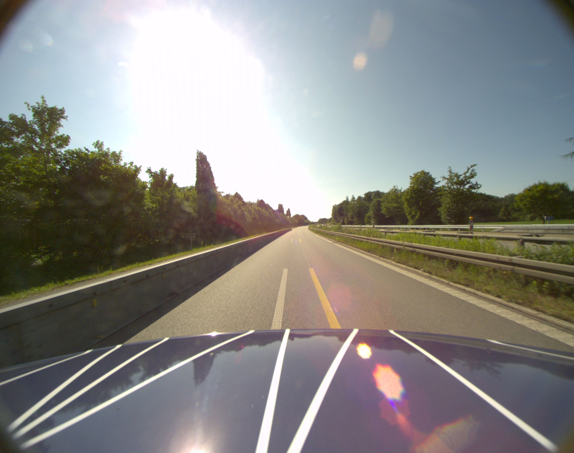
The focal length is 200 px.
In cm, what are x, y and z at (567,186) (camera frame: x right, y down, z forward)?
(2326, -351, 1679)

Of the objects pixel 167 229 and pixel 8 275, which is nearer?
pixel 8 275

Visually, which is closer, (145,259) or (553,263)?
(553,263)

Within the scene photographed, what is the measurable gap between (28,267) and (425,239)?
677 inches

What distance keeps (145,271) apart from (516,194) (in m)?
29.0

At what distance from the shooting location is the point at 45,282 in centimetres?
969

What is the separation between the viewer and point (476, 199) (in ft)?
82.9

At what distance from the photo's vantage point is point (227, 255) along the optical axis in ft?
27.7

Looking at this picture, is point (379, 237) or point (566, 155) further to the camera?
point (566, 155)

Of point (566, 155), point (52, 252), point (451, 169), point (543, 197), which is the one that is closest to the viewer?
point (52, 252)

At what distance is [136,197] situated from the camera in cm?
1423

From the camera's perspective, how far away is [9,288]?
27.7 feet

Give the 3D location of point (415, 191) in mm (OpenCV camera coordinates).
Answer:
(19887, -5820, 31556)

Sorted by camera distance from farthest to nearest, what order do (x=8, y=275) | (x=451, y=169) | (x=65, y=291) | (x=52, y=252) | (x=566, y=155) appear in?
(x=451, y=169) > (x=566, y=155) > (x=52, y=252) > (x=8, y=275) > (x=65, y=291)

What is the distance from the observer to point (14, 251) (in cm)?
871

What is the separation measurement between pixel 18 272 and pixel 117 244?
226 inches

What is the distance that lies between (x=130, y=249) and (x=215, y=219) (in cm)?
1344

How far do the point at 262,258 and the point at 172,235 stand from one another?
14.1 metres

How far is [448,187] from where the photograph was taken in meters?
24.8

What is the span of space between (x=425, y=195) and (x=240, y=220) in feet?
106

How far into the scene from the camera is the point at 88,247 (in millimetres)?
11831

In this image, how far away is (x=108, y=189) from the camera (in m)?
12.0

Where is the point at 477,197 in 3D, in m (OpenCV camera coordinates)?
(22.04, -3.66, 23.50)
